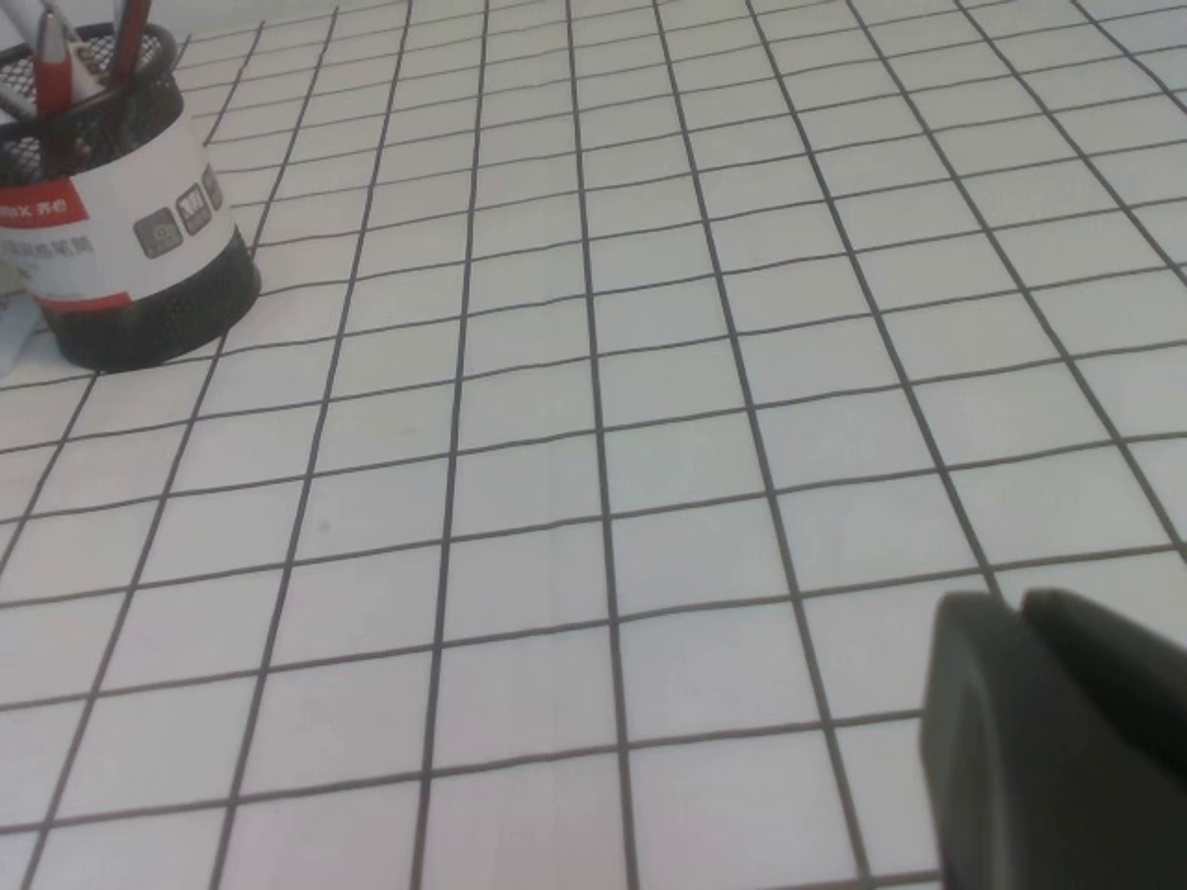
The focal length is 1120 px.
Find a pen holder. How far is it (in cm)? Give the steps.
Location: (121, 236)
Endpoints: (73, 107), (164, 360)
Apparent size = √((164 - 73)² + (360 - 107)²) = 269 px
Real size ≈ 9.8 cm
Distance = focal length · real size / apparent size = 1120 · 9.8 / 269 = 40.8 cm
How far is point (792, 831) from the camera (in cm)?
24.2
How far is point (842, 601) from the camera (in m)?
0.287
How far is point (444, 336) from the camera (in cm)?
41.4
